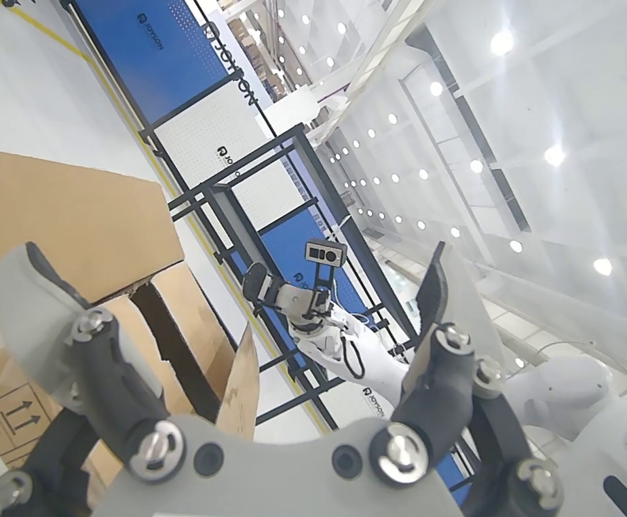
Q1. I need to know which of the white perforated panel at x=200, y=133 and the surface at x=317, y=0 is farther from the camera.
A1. The surface at x=317, y=0.

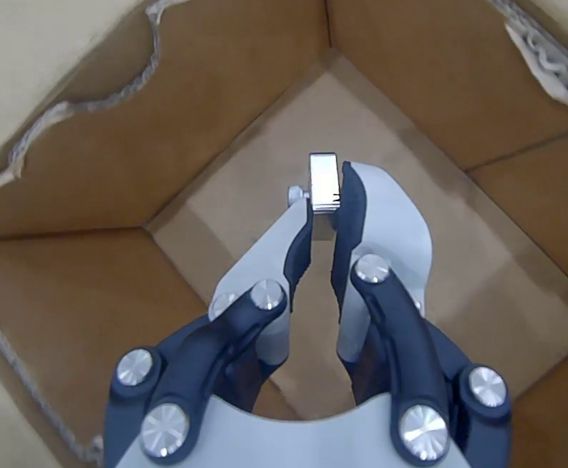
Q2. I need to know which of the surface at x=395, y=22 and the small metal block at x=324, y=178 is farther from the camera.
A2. The surface at x=395, y=22.

